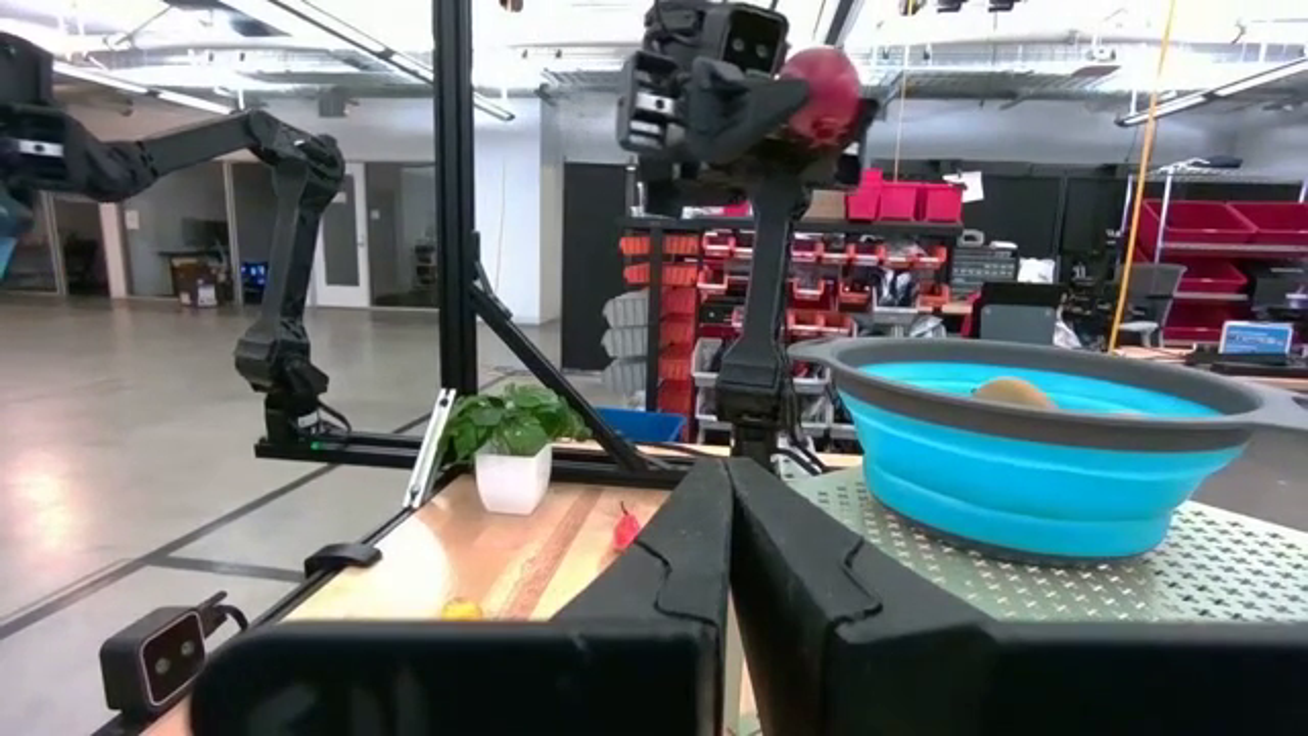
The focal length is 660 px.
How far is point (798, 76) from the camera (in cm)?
37.1
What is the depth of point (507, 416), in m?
0.679
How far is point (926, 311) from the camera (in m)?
2.285
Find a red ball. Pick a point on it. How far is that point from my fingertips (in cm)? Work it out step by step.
Where the fingertips would meet: at (721, 484), depth ≈ 10.9 cm
Red ball: at (820, 64), depth ≈ 36.9 cm
Ahead = object depth − fingertip depth = 36.9 − 10.9 = 26.0 cm
Right of the fingertips ≈ 8.1 cm
Down from the fingertips ≈ -19.1 cm
Straight-line distance = √(ahead² + right² + down²) = √(26.0² + 8.1² + (-19.1)²) = 33.3 cm
